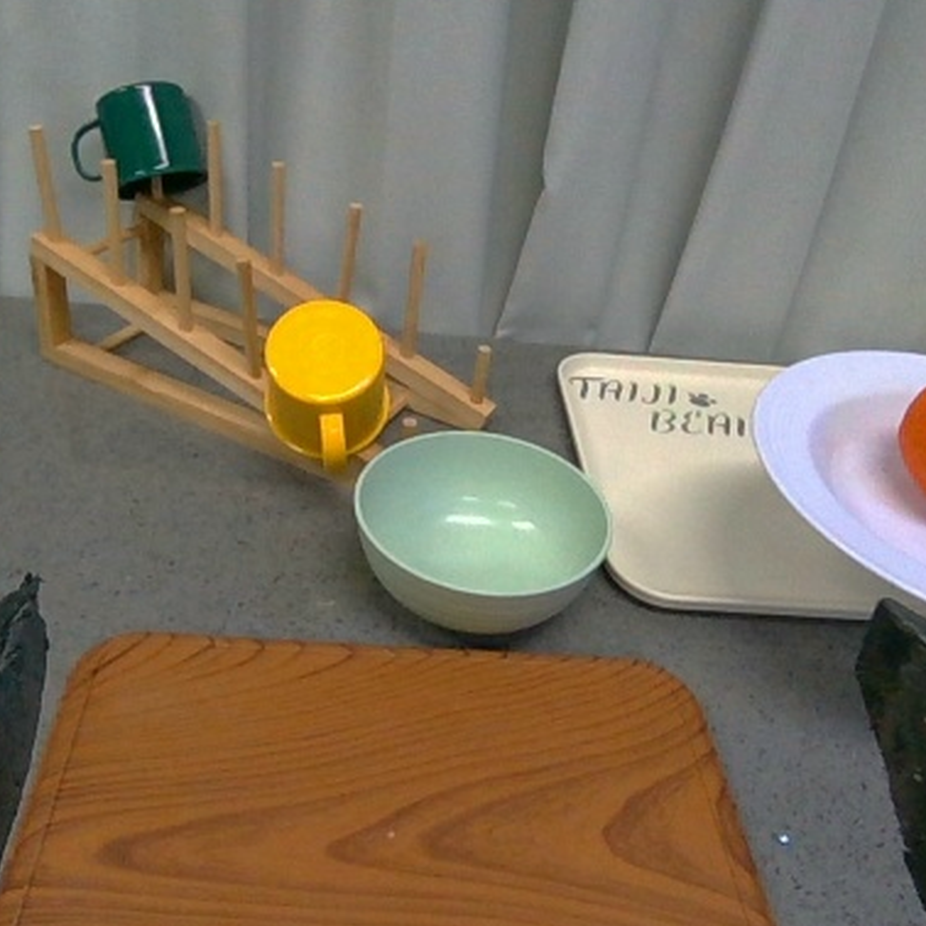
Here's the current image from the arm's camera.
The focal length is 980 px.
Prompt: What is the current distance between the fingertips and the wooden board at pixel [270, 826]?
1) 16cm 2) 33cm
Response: 2) 33cm

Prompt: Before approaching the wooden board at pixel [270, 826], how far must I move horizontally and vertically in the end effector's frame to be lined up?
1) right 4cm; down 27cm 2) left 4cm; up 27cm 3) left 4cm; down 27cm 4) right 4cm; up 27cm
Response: 3) left 4cm; down 27cm

